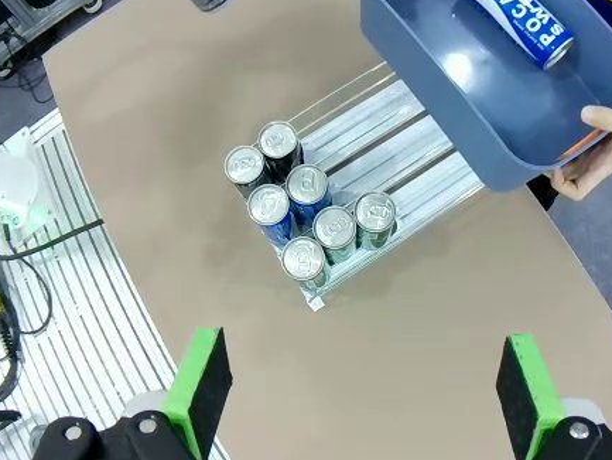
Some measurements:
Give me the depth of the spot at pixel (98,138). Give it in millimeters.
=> about 826 millimeters
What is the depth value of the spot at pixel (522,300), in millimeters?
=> about 696 millimeters
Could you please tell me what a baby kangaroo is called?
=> A joey
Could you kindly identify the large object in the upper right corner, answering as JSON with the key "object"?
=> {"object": "blue plastic bin"}
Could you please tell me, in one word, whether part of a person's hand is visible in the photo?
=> Yes
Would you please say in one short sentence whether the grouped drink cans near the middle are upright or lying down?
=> The grouped cans are standing upright.
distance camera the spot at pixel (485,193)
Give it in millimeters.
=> about 736 millimeters
